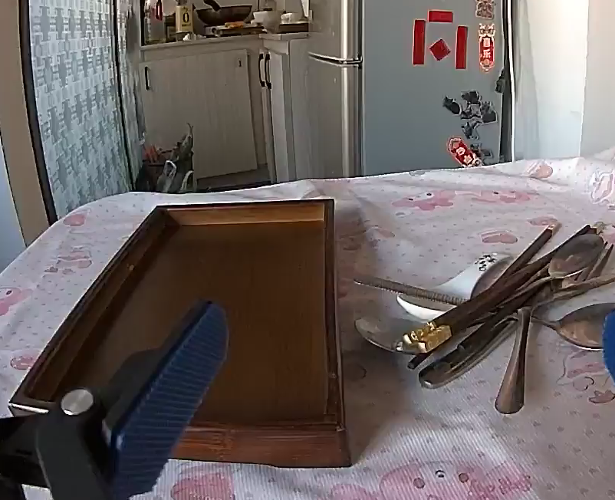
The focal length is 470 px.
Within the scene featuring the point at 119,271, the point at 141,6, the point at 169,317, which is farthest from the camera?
the point at 141,6

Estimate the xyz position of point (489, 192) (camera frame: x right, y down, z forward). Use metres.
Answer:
(0.204, -0.063, 0.499)

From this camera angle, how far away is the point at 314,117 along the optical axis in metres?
1.24

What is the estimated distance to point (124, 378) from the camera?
8.6 cm

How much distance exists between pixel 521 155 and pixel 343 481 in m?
1.07

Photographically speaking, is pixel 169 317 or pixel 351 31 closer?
pixel 169 317

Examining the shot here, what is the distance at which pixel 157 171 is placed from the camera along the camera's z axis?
75.46 inches

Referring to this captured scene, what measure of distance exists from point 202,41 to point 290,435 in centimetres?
214.8

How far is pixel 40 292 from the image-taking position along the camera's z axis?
0.36 m

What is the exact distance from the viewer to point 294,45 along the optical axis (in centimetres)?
127.0

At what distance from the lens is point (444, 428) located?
0.22 meters

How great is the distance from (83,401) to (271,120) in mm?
1838

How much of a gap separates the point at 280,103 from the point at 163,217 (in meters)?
1.08

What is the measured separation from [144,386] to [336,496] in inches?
5.60

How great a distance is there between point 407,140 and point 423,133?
42 mm

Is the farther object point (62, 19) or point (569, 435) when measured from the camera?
point (62, 19)

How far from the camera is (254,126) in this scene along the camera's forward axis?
2229 mm

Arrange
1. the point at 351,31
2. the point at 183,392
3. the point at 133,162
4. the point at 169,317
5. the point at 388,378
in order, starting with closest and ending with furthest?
the point at 183,392, the point at 388,378, the point at 169,317, the point at 351,31, the point at 133,162

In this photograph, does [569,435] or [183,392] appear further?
[569,435]

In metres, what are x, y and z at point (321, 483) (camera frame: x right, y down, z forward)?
(0.001, 0.108, 0.199)

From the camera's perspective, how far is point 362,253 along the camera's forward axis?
0.40 metres

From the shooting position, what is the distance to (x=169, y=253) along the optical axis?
40.3 cm

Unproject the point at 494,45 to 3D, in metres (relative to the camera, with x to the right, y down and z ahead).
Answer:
(0.422, -0.469, 0.951)
